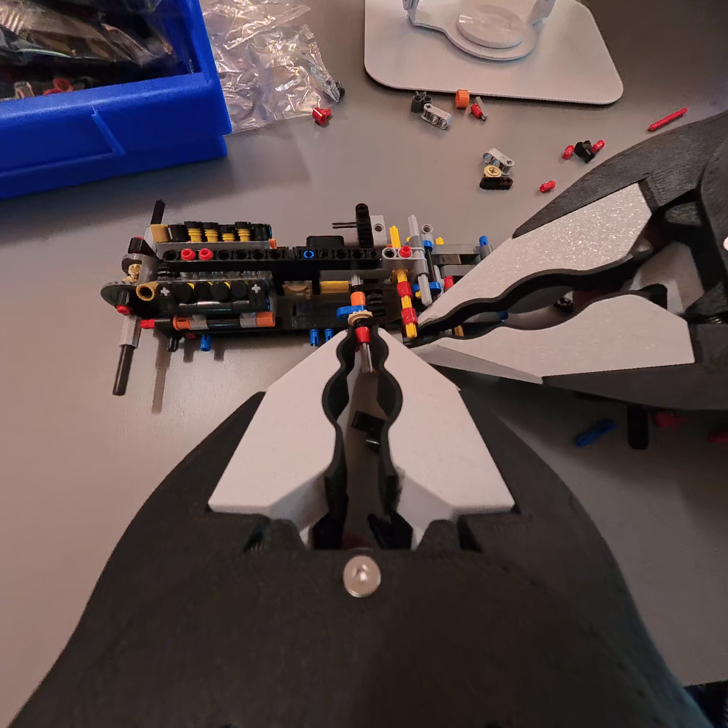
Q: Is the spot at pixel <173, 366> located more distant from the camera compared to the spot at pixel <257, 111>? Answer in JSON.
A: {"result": false}
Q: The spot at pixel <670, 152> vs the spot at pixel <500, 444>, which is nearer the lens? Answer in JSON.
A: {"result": "spot at pixel <500, 444>"}
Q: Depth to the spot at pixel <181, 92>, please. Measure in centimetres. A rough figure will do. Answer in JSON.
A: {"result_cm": 16}
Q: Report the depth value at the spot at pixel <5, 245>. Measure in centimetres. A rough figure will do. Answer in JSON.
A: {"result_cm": 18}
